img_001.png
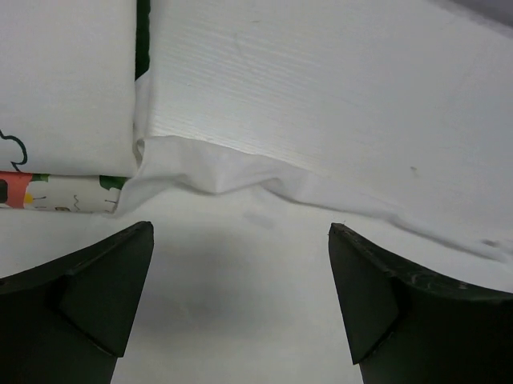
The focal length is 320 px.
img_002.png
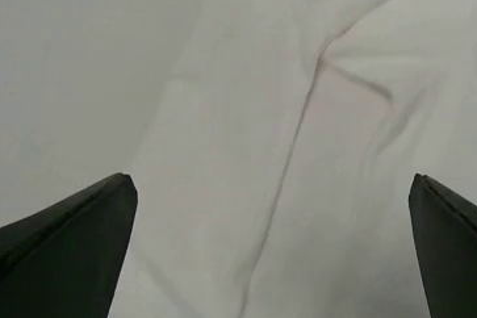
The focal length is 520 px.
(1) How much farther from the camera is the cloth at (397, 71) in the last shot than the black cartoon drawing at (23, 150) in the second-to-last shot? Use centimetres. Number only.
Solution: 16.8
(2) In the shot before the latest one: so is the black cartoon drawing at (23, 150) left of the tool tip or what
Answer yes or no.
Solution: yes
